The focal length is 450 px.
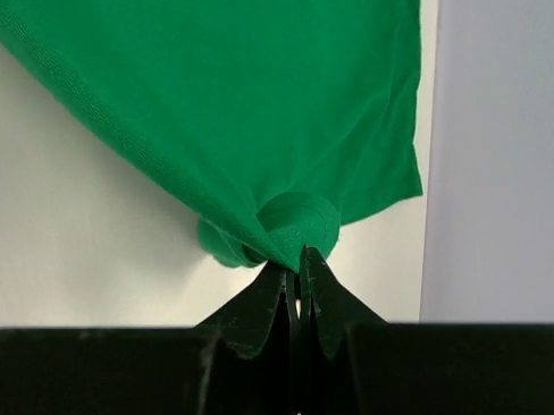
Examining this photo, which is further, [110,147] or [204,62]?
[204,62]

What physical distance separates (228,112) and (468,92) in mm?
333

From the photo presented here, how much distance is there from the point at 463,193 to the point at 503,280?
112 millimetres

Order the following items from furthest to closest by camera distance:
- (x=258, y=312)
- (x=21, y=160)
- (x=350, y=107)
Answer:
(x=350, y=107), (x=21, y=160), (x=258, y=312)

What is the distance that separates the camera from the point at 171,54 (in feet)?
0.83

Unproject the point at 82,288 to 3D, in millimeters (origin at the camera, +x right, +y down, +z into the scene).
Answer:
(-103, 43, 243)

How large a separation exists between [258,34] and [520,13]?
314 millimetres

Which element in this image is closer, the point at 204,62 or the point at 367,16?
the point at 204,62

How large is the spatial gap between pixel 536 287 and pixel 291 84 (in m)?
0.37

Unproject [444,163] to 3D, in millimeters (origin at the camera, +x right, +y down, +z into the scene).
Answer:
(203, -53, 533)

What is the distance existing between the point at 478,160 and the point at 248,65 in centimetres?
33.1

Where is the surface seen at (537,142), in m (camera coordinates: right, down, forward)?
(0.276, -0.069, 0.457)

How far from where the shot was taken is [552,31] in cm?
42.6

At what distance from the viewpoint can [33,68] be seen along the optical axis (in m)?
0.20

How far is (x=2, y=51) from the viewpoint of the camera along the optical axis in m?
0.20

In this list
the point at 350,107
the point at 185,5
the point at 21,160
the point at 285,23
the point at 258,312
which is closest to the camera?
the point at 258,312

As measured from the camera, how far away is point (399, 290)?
0.52 metres

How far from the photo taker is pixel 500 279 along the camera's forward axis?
517 millimetres

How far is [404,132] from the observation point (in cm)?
44.1

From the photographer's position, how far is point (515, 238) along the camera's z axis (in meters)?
0.49

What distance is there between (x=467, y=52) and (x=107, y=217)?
0.43 meters

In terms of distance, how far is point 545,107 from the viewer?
444 millimetres

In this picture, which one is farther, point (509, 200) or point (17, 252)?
point (509, 200)
